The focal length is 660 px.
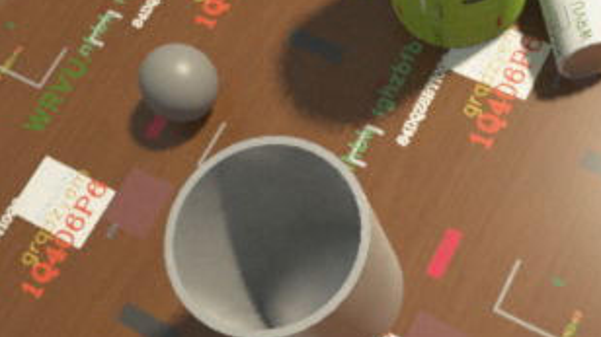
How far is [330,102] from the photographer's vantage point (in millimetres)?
361

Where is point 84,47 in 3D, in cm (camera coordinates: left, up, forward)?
(12.2, 6.8, 41.4)

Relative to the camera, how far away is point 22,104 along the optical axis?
41.0 cm

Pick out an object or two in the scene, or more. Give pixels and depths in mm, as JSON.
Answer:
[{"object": "ball", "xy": [178, 82], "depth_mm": 345}, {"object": "mug", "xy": [281, 265], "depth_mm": 331}, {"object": "battery", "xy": [576, 8], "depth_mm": 310}]

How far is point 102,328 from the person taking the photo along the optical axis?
0.347 m

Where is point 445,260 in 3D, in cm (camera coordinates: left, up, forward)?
(-7.1, -4.5, 31.4)

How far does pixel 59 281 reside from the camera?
0.363m

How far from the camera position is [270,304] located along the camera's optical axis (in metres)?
0.325

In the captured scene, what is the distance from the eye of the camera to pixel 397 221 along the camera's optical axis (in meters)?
0.328

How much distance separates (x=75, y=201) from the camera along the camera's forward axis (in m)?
0.378

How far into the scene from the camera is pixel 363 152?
0.346m
